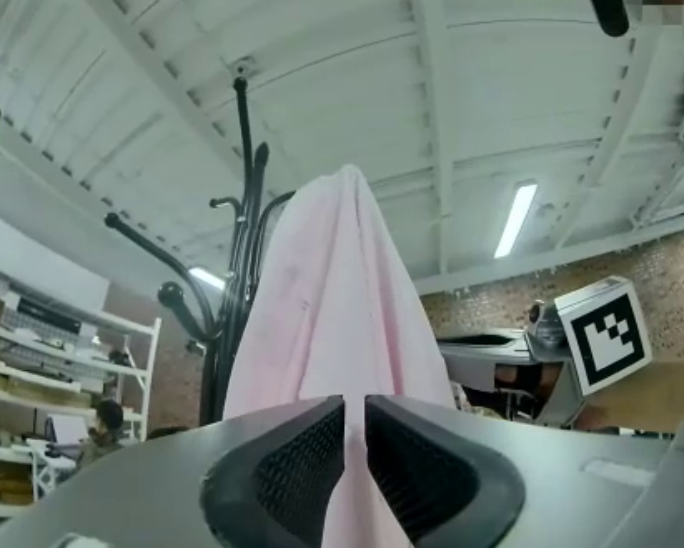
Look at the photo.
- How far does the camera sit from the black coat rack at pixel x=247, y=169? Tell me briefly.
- The black coat rack at pixel x=247, y=169 sits about 0.36 m away.
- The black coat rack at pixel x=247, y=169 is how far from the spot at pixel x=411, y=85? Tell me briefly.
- Around 1.48 m, point to point.
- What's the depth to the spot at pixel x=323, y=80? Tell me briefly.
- That's 1.25 m.
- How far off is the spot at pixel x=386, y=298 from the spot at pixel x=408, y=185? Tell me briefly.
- ~2.14 m
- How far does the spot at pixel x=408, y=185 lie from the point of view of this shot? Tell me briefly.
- Around 2.08 m.
